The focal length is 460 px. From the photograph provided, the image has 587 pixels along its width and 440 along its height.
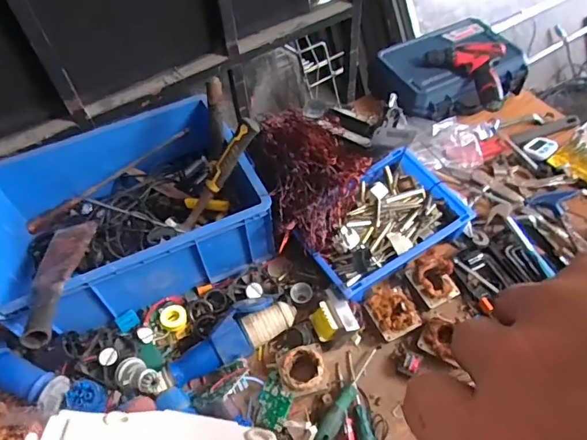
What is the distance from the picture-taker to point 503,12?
2.049 meters

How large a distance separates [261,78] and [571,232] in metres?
0.994

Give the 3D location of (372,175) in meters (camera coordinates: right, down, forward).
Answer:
(0.167, -0.095, 0.977)

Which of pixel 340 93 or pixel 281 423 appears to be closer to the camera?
pixel 281 423

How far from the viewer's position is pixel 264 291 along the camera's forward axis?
88.0 centimetres

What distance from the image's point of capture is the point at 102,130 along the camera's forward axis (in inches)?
39.00

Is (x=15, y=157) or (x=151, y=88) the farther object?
(x=151, y=88)

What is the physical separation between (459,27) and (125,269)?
42.52 inches

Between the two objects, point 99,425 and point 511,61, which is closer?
point 99,425

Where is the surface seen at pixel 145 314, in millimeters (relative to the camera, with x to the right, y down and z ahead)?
(-278, 177, 865)

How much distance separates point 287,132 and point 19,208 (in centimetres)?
59.8

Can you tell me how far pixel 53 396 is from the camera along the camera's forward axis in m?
0.735

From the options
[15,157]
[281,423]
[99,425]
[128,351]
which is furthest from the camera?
[15,157]

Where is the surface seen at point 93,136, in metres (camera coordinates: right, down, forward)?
(-0.426, -0.177, 0.983)

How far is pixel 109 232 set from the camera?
927 millimetres

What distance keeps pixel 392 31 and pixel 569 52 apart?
1.049 m

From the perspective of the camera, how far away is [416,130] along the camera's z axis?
1.088m

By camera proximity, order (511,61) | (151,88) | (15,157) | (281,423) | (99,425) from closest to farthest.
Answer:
(99,425), (281,423), (15,157), (151,88), (511,61)

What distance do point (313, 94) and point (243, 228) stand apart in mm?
936

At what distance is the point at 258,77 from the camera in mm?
1499

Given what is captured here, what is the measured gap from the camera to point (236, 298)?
86.4 centimetres

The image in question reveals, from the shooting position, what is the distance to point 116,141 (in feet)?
3.264

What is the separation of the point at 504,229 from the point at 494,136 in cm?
28.4
